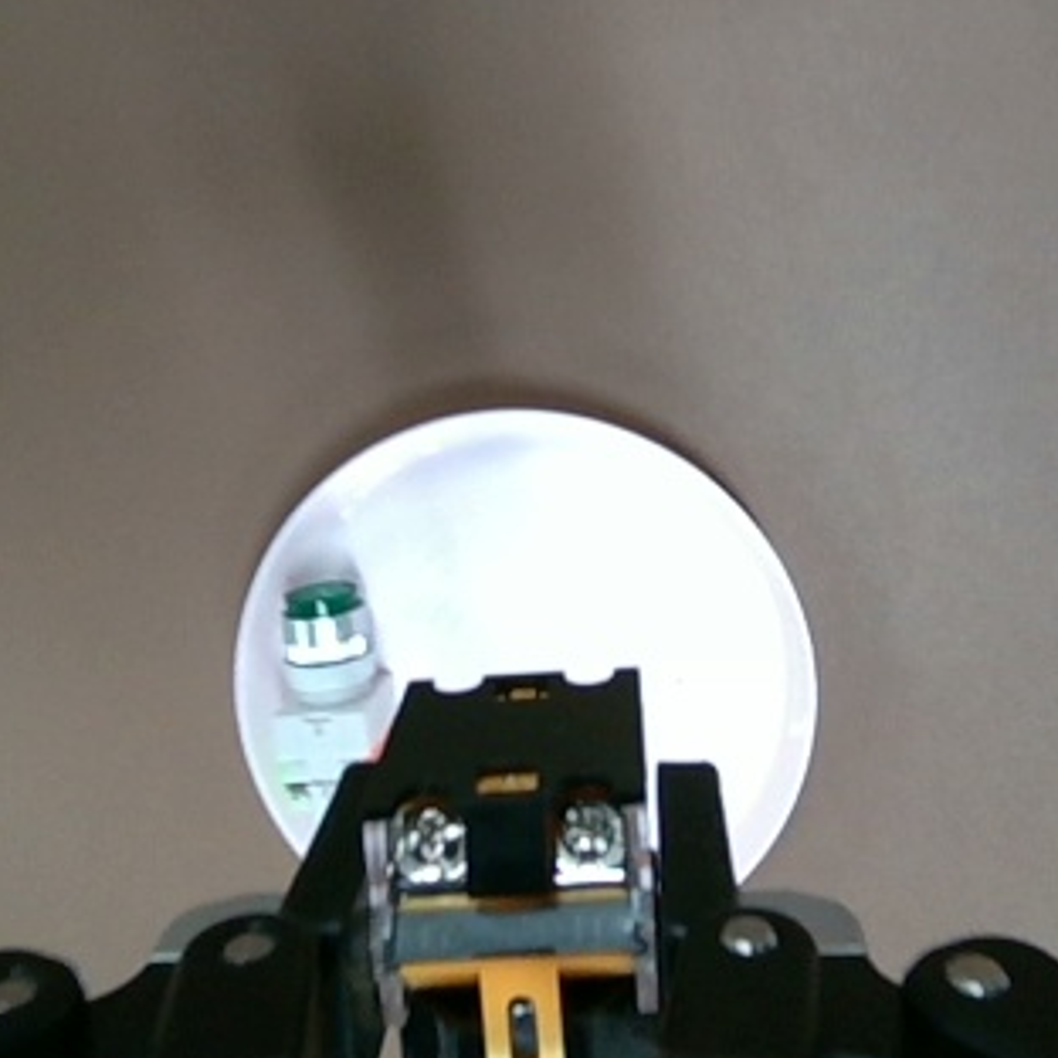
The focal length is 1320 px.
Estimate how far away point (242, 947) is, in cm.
11.6
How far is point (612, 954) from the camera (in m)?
0.126
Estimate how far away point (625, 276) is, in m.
0.414
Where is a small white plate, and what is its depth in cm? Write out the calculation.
Location: (513, 537)
Edge pixels: (241, 620), (813, 651)
Apparent span = √((813 - 241)² + (651 - 620)²) = 573 px
Physical span ≈ 18.0 cm
Distance from the camera = focal length × physical span / apparent span = 1320 × 18.0 / 573 = 41.5 cm
